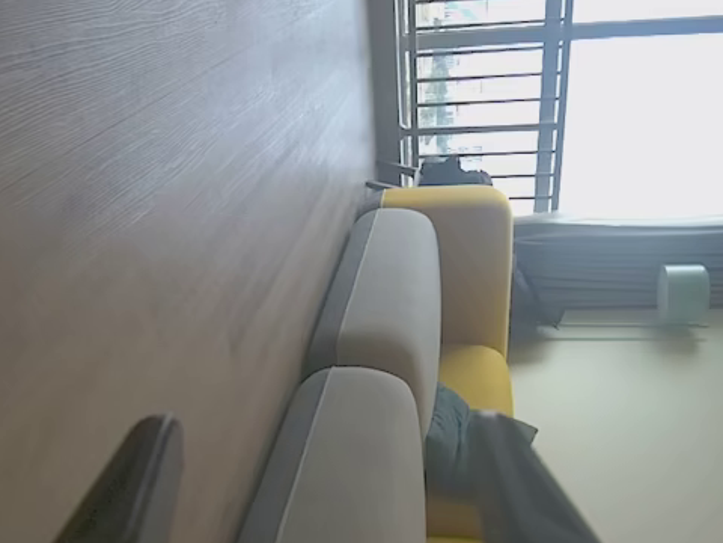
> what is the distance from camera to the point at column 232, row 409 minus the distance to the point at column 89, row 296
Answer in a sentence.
The point at column 232, row 409 is more remote from the camera than the point at column 89, row 296 by 0.54 m.
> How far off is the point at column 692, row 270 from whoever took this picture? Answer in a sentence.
Along the camera's viewing axis, the point at column 692, row 270 is 3.48 m out.
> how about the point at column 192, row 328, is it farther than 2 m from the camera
no
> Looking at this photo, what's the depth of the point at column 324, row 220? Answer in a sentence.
The distance between the lens and the point at column 324, row 220 is 2.37 m.
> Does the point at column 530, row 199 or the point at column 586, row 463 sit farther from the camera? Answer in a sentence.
Looking at the point at column 530, row 199 and the point at column 586, row 463, the one further back is the point at column 530, row 199.
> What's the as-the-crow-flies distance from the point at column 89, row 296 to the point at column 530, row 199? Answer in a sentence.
The actual distance between the point at column 89, row 296 and the point at column 530, row 199 is close to 3.13 m.
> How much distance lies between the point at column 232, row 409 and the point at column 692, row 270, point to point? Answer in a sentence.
The straight-line distance between the point at column 232, row 409 and the point at column 692, row 270 is 2.72 m.
